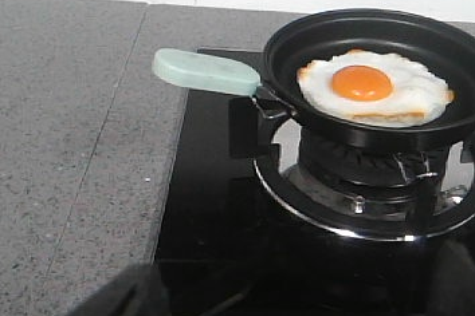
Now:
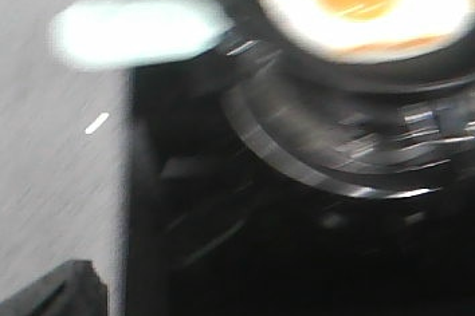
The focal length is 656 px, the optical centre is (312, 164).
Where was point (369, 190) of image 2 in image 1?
[363, 234]
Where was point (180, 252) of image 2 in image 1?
[205, 264]
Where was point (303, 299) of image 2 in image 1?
[303, 304]
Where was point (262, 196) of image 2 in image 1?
[275, 233]
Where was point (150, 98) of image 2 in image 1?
[193, 165]
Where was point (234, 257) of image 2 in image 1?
[248, 271]
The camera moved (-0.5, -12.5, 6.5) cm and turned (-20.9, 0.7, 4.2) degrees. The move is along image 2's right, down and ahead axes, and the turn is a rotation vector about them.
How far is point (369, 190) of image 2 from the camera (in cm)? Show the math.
In image 1: (363, 234)
Lens distortion: small
Without the rotation = (363, 234) rotated by (20.9, -0.7, -4.2) degrees = (352, -13)
Parallax in y = -13 - 190 = -203 px
Pixels from centre = -13 - 164 = -177 px
Depth = (focal length * move down - pixels from centre * move ahead) / parallax = (656 * (-12.5) - (-177) * 6.5) / (-203) = (-8200 - (-1150.5)) / (-203) = -7049.5 / (-203) = 34.7 cm
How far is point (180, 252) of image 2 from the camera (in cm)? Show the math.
In image 1: (205, 264)
Lens distortion: small
Without the rotation = (205, 264) rotated by (20.9, -0.7, -4.2) degrees = (194, 30)
Parallax in y = 30 - 252 = -222 px
Pixels from centre = 30 - 164 = -134 px
Depth = (focal length * move down - pixels from centre * move ahead) / parallax = (656 * (-12.5) - (-134) * 6.5) / (-222) = (-8200 - (-871)) / (-222) = -7329 / (-222) = 33.0 cm
